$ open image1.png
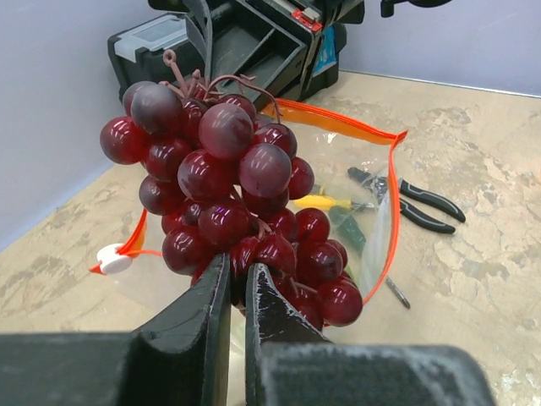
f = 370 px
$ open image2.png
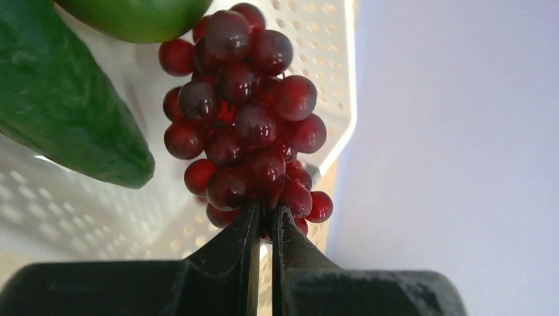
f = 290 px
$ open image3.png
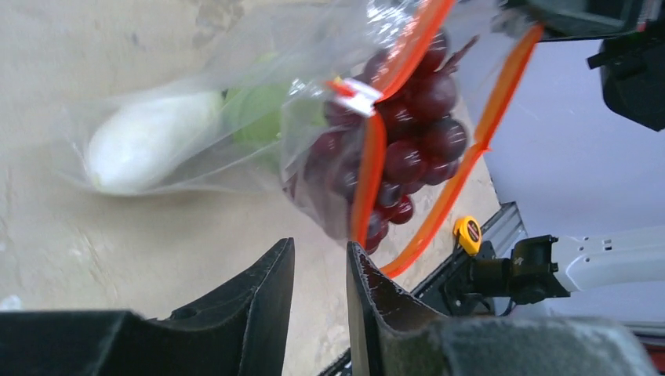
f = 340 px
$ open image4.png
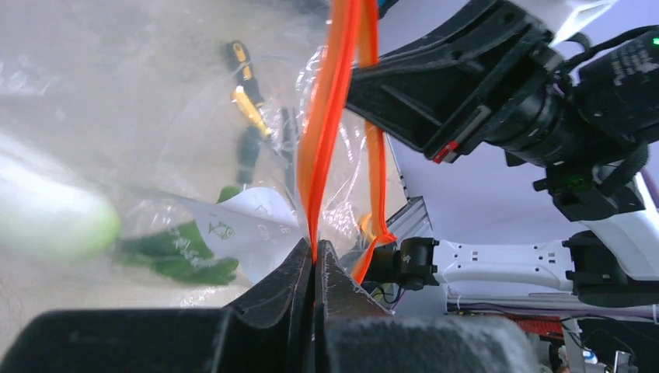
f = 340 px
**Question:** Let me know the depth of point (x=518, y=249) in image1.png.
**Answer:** Point (x=518, y=249) in image1.png sits 436 millimeters from the camera.

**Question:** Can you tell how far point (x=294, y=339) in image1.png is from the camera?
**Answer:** The camera's distance to point (x=294, y=339) in image1.png comes out to 72 millimeters.

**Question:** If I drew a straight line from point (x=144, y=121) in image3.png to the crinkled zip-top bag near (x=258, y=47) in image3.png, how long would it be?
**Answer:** The vector from point (x=144, y=121) in image3.png to the crinkled zip-top bag near (x=258, y=47) in image3.png has a length of 212 millimeters.

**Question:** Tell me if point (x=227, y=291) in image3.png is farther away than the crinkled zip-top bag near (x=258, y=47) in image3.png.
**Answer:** no

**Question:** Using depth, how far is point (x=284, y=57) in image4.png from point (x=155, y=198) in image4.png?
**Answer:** Measured point to point, point (x=284, y=57) in image4.png and point (x=155, y=198) in image4.png are 343 millimeters apart.

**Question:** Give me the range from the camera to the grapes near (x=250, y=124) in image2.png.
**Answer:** The image puts the grapes near (x=250, y=124) in image2.png at a depth of 134 millimeters.

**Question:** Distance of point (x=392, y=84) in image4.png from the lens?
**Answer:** The distance between the lens and point (x=392, y=84) in image4.png is 206 millimeters.

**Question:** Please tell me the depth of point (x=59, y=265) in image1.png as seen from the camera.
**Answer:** The distance between the lens and point (x=59, y=265) in image1.png is 529 millimeters.

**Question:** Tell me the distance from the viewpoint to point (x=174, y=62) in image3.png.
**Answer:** The estimated depth of point (x=174, y=62) in image3.png from the camera is 325 millimeters.

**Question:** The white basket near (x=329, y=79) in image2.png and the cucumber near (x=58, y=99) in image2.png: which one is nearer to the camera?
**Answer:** Comparing how far the white basket near (x=329, y=79) in image2.png and the cucumber near (x=58, y=99) in image2.png are from the camera, the nearer is the cucumber.

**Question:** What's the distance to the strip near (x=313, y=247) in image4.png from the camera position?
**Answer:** The distance between the lens and the strip near (x=313, y=247) in image4.png is 127 millimeters.

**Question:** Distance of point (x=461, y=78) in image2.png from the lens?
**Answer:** The image puts point (x=461, y=78) in image2.png at a depth of 353 millimeters.

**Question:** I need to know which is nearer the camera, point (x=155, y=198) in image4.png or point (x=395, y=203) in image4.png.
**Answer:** Of point (x=155, y=198) in image4.png and point (x=395, y=203) in image4.png, nearest the camera position is point (x=155, y=198) in image4.png.

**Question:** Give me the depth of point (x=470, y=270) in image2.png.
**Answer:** Measured from the camera, point (x=470, y=270) in image2.png is 461 millimeters away.

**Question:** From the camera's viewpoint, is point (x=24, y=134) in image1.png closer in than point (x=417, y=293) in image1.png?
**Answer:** no

